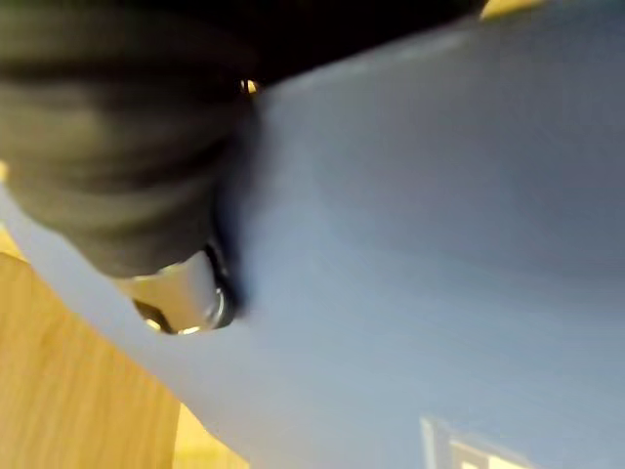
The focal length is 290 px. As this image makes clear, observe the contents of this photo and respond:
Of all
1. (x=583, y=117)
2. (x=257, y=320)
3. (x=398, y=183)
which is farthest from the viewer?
(x=257, y=320)

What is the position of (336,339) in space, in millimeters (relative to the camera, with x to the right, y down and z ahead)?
(13, 39, 123)

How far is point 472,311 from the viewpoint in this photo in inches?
2.70

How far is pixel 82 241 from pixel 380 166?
4.25 inches

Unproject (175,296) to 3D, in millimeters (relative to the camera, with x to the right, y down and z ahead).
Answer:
(-49, 19, 111)

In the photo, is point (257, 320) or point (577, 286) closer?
point (577, 286)

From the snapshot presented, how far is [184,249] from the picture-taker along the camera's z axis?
0.110 metres

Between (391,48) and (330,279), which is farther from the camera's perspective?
(330,279)

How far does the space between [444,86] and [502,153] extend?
0.021m

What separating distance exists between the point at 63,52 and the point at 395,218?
0.087 m

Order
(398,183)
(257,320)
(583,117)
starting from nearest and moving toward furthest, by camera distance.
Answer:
(583,117), (398,183), (257,320)

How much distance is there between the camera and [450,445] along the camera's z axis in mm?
92

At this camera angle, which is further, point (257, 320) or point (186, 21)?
point (257, 320)

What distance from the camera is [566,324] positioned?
6.2 cm

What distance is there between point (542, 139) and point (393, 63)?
3.6 centimetres

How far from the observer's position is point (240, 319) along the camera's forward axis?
13.5cm

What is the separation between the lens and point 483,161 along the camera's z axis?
0.233 feet

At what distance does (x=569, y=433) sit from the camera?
0.227 feet

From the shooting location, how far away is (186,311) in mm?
118

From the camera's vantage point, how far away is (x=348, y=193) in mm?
77

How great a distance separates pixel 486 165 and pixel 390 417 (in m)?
0.138

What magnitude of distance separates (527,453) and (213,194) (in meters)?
0.125

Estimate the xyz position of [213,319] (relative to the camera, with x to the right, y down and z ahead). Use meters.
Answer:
(-0.039, 0.032, 0.126)
